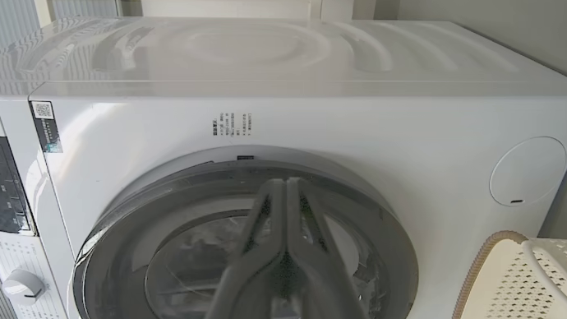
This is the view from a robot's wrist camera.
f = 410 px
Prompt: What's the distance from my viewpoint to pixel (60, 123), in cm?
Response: 40.4 centimeters

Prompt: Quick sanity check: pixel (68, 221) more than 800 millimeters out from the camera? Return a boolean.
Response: False

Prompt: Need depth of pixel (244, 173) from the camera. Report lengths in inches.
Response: 15.8 inches

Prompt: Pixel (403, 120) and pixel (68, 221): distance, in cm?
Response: 38.8 centimeters

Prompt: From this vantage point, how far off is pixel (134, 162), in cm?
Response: 42.6 centimeters

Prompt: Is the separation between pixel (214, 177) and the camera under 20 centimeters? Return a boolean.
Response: False

